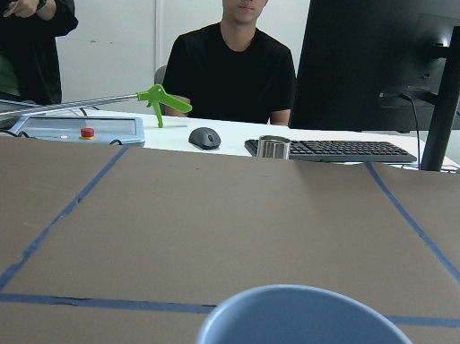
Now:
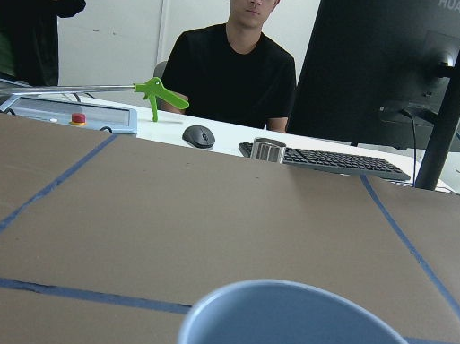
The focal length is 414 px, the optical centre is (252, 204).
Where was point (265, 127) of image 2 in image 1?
[269, 122]
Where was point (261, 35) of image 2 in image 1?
[256, 30]
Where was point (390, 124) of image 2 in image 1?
[391, 110]
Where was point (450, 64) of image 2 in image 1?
[445, 44]
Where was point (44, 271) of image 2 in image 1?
[77, 286]
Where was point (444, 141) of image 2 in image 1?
[445, 121]
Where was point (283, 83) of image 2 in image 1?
[282, 76]
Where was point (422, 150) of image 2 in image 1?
[425, 132]
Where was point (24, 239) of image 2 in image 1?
[55, 257]
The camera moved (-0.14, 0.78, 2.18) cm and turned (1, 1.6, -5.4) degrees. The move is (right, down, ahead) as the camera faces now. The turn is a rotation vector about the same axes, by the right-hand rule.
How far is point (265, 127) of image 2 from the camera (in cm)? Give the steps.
Same point in image 1: (269, 122)
Lens distortion: small
With the camera's turn undone = (269, 122) rotated by (-1, -1.6, 5.4) degrees = (265, 131)
Shift in y = 131 - 127 = 4 px, too small to triangulate
Estimated depth ~ 158.9 cm
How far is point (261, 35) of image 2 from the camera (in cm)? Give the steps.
Same point in image 1: (256, 30)
Lens distortion: small
With the camera's turn undone = (256, 30) rotated by (-1, -1.6, 5.4) degrees = (260, 39)
Shift in y = 39 - 35 = 4 px, too small to triangulate
Estimated depth ~ 151.1 cm
